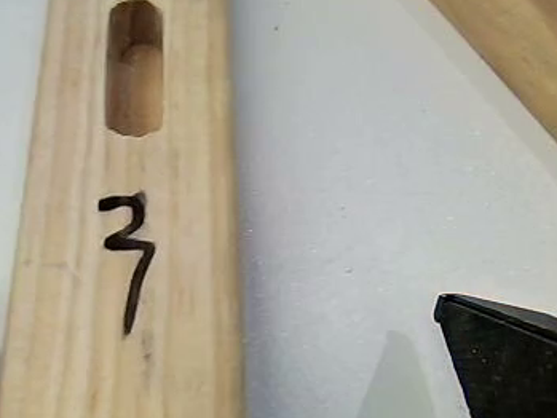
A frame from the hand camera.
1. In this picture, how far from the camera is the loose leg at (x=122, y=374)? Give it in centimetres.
about 7.2 cm
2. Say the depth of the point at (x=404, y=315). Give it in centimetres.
about 10.9 cm
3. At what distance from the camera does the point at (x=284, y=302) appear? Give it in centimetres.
about 10.4 cm
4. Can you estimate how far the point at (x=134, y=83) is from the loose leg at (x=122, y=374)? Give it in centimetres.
about 5.5 cm
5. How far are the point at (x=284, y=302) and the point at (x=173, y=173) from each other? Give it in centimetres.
about 3.7 cm
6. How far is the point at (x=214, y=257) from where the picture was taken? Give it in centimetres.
about 8.0 cm
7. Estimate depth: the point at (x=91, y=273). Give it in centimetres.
about 7.5 cm
